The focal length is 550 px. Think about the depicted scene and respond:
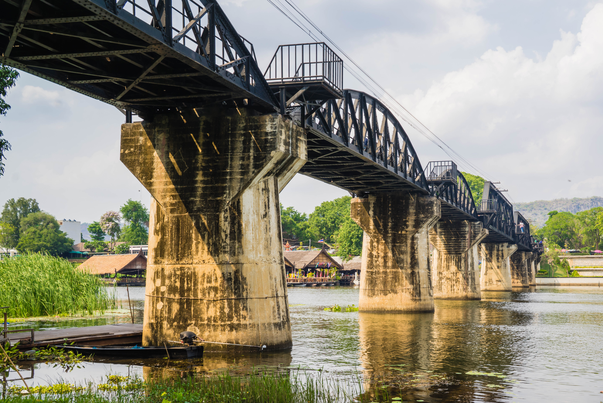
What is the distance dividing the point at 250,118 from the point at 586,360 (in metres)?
17.0

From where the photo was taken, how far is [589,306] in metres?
57.7

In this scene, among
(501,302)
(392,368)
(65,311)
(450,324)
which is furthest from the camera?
(501,302)

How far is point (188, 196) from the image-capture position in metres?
21.8

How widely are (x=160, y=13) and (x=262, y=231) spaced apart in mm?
9613

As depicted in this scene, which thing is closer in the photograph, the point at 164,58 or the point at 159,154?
the point at 164,58

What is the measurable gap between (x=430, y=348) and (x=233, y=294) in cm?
1020

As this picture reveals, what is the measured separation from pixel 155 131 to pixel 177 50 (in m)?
8.31

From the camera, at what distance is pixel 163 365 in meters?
18.7

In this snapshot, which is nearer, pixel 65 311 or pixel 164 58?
pixel 164 58

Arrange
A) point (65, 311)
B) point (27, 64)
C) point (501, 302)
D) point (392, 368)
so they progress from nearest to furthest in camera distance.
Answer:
point (27, 64) → point (392, 368) → point (65, 311) → point (501, 302)

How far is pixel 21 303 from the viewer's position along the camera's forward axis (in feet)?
96.2

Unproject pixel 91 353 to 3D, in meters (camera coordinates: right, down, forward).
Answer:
(-7.75, 5.60, 20.27)

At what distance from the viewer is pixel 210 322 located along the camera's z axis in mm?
20656

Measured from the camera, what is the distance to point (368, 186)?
4588cm

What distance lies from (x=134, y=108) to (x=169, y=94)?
229 centimetres

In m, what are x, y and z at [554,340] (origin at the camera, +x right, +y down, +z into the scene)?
(13.62, 7.47, 29.67)

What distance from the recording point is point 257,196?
22141 millimetres

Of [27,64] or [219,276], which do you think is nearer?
[27,64]

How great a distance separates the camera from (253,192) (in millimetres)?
22016

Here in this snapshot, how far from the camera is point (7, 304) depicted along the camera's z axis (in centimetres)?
2897

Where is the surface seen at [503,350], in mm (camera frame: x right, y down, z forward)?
(9361, 6860, 25438)

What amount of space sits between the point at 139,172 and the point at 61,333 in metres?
7.27
